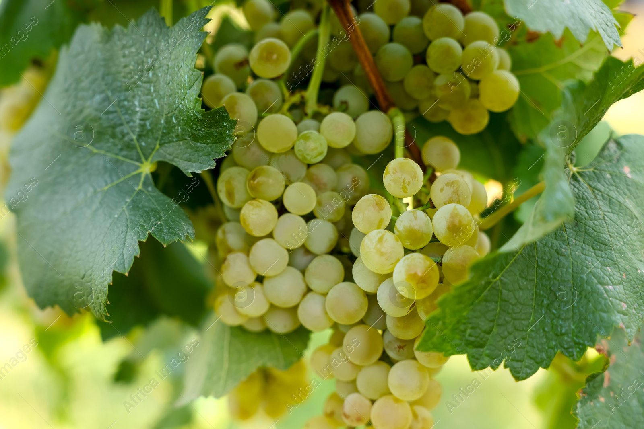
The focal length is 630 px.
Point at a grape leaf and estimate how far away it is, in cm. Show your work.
Position in the image: (110, 155)
Endpoints: (46, 304), (198, 11)
Span in pixels = √((198 - 46)² + (304 - 11)²) = 330 px
Actual span ≈ 11.9 cm
Distance from the camera = focal length × actual span / span in pixels = 630 × 11.9 / 330 = 22.7 cm
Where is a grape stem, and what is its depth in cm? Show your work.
Position in the image: (511, 206)
Endpoints: (478, 228), (545, 183)
Span in pixels = √((545 - 478)² + (228 - 183)²) = 81 px
Actual span ≈ 2.8 cm
Distance from the camera = focal length × actual span / span in pixels = 630 × 2.8 / 81 = 21.8 cm
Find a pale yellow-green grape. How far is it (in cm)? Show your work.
Position in the image: (416, 276)
Endpoints: (406, 296), (425, 256)
Span in pixels = √((425 - 406)² + (296 - 256)²) = 44 px
Actual span ≈ 1.3 cm
Distance from the camera = focal length × actual span / span in pixels = 630 × 1.3 / 44 = 18.6 cm
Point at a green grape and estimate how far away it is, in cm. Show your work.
Position in the image: (233, 63)
Endpoints: (224, 45), (243, 85)
Span in pixels = √((243 - 224)² + (85 - 45)²) = 44 px
Actual span ≈ 1.7 cm
Distance from the camera = focal length × actual span / span in pixels = 630 × 1.7 / 44 = 24.3 cm
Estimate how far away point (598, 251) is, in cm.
19.8
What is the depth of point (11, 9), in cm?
29.0
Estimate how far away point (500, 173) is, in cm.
27.9
